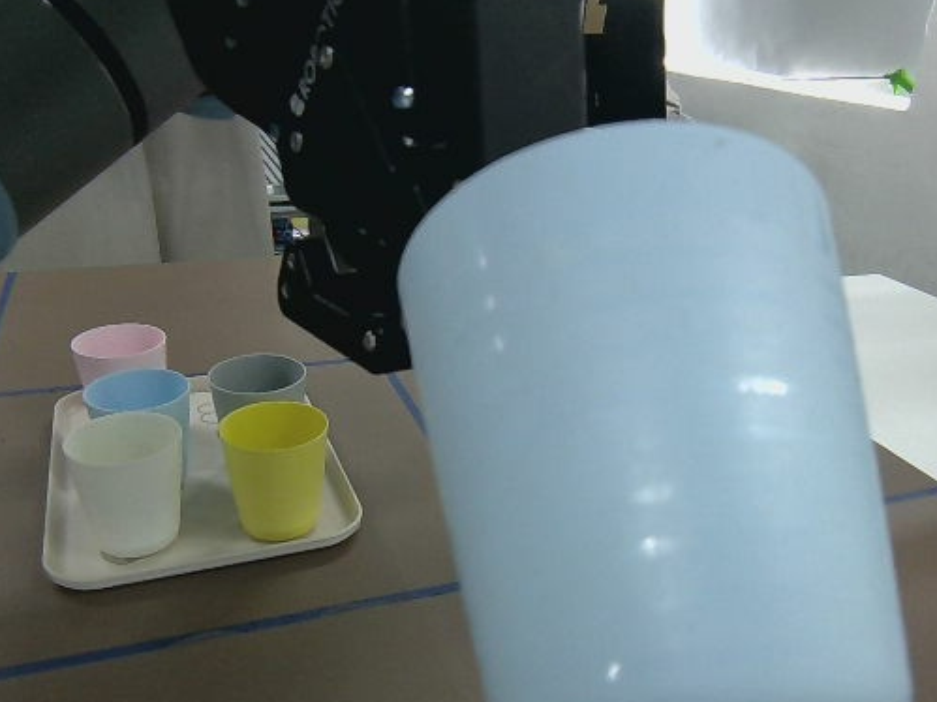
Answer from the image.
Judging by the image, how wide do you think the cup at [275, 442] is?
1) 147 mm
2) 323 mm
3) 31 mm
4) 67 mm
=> 4) 67 mm
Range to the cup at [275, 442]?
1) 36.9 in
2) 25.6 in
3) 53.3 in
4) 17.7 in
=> 2) 25.6 in
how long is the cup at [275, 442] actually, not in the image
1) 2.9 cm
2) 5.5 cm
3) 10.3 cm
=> 3) 10.3 cm
